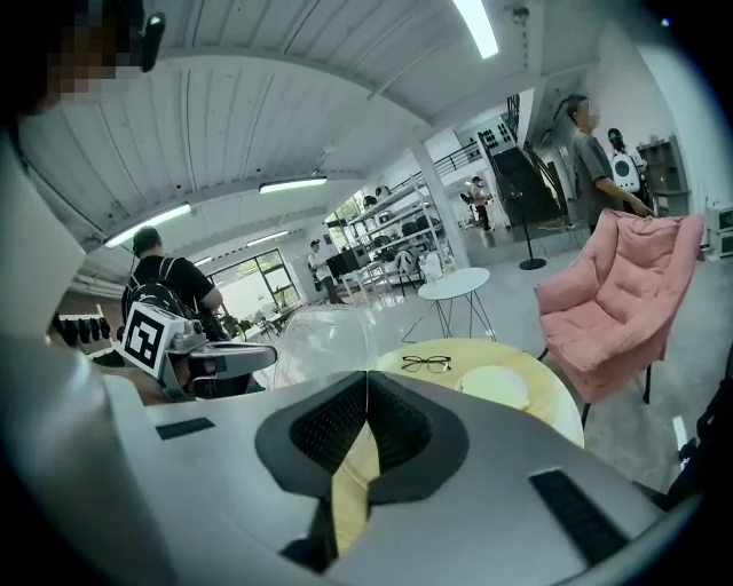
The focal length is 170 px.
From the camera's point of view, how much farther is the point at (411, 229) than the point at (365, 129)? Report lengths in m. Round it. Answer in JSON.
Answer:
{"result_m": 1.0}
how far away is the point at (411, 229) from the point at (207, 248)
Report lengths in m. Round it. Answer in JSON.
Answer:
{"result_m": 4.8}
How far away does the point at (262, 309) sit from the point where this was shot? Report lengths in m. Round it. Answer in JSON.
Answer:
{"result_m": 4.6}
